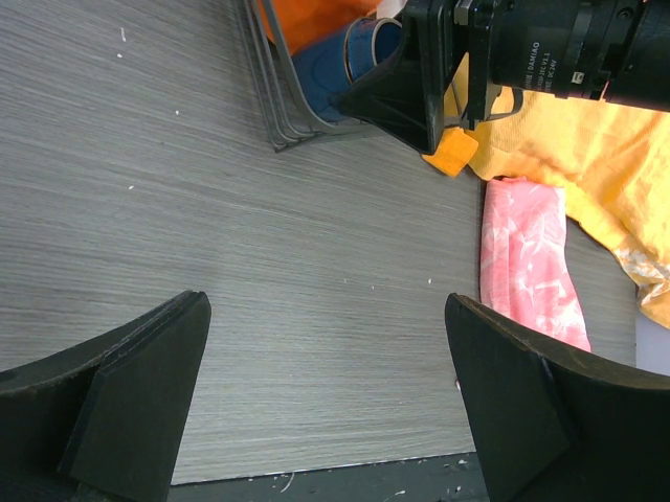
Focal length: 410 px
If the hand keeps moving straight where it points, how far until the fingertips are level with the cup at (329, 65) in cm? 21.9 cm.
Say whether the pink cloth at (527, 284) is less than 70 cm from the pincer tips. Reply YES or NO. YES.
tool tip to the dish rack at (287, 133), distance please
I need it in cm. 23.6 cm.
